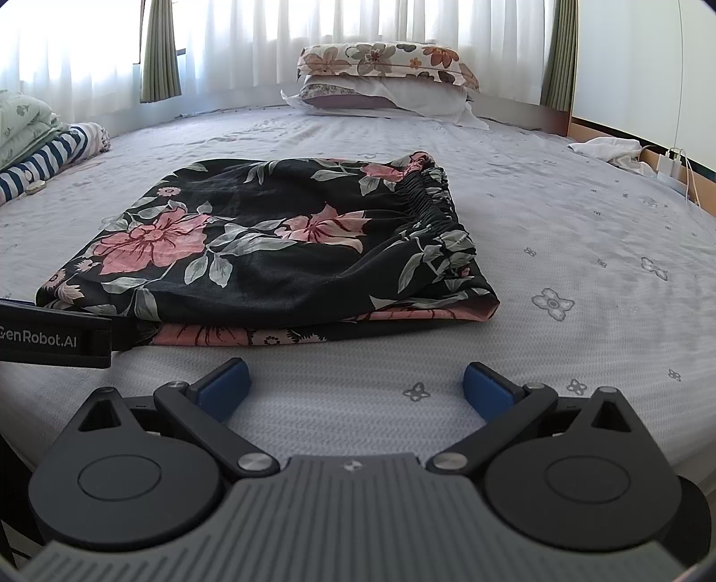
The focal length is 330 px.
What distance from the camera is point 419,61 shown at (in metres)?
1.045

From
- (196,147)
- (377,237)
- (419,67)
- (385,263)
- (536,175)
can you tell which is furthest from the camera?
(419,67)

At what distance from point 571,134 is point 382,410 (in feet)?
5.983

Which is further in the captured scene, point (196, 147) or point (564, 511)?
point (196, 147)

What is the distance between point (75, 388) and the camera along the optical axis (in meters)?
0.121

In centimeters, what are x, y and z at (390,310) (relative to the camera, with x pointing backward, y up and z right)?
(-16.6, -1.3, 1.8)

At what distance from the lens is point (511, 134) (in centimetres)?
107.3

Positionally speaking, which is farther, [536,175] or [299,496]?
[536,175]

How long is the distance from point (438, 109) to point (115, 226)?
3.998ft

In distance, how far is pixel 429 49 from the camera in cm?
102.1

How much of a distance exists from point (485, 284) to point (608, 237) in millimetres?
262

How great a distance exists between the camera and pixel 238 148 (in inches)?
22.93

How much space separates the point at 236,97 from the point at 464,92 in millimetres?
1220

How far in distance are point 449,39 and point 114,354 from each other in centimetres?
186.3

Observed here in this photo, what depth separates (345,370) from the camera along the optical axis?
14.7cm

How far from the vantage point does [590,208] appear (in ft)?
1.266

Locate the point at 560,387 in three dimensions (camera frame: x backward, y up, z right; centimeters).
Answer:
(-13.2, -5.0, 9.9)

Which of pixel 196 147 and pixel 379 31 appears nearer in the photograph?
pixel 196 147

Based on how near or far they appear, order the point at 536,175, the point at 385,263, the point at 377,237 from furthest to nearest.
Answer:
the point at 536,175, the point at 377,237, the point at 385,263

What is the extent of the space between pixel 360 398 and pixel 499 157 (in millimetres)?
644

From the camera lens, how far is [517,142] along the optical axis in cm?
91.1

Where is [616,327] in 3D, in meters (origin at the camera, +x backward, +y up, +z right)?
(-0.169, -0.030, 0.173)

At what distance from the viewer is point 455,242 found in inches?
6.90
